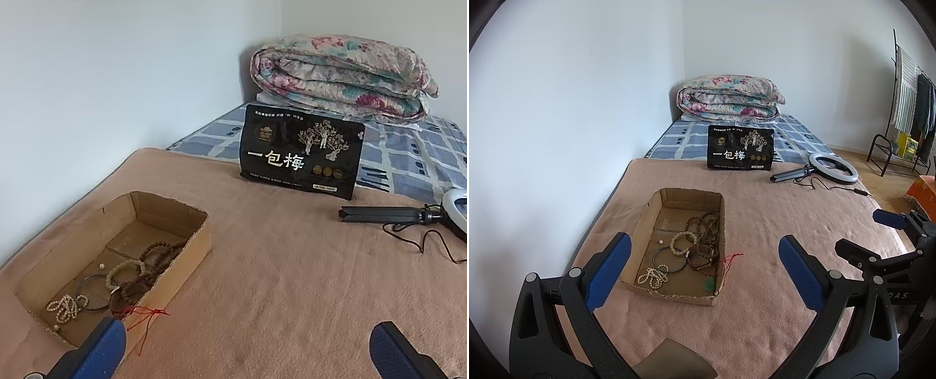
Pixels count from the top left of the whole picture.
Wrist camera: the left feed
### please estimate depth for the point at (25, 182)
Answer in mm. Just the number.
467

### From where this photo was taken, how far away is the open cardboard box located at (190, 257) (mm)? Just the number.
381

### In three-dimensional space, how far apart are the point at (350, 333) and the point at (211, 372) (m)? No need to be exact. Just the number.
0.17

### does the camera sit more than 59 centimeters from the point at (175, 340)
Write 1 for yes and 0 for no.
0

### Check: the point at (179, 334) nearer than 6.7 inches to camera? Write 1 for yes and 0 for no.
0

